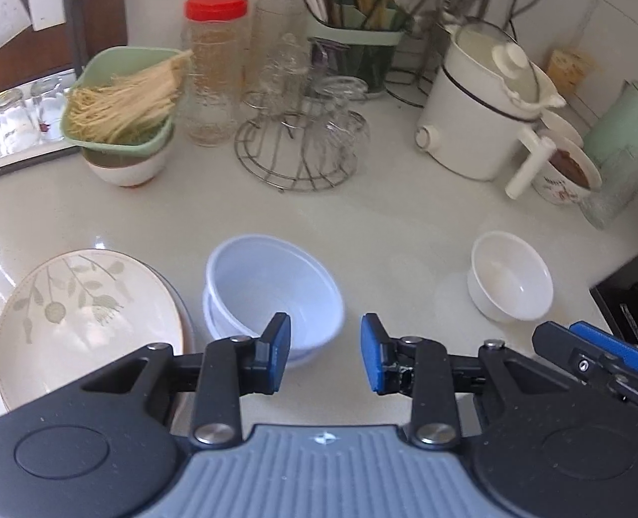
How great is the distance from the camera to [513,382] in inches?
2.97

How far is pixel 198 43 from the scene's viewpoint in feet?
1.354

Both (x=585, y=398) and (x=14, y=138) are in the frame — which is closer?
(x=585, y=398)

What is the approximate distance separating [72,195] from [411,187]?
0.452 meters

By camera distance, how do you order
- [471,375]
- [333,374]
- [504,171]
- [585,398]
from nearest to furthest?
[585,398], [471,375], [333,374], [504,171]

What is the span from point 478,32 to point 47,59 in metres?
0.615

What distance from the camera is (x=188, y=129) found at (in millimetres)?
460

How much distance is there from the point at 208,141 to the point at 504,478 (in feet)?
1.635

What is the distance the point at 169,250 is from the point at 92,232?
0.330 ft

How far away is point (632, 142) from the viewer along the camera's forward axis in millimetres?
517

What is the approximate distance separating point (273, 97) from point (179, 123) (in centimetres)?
15.0

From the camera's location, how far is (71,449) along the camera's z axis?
1.93 inches

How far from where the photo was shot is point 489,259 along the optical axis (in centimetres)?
43.9

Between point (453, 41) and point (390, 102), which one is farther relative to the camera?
point (390, 102)

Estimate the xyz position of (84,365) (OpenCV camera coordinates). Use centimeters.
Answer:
(-21.3, 10.0, 28.5)

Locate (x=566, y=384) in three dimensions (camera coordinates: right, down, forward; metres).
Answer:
(0.059, 0.031, 0.072)

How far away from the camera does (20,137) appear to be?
0.406 m

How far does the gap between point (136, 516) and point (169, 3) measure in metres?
0.602

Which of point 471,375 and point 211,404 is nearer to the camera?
point 211,404

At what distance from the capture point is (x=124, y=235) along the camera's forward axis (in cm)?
37.9

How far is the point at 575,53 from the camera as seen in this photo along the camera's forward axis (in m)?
0.733

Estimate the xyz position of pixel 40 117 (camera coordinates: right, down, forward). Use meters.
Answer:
(-0.408, -0.197, 0.407)

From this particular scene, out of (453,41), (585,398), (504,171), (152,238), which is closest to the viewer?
(585,398)
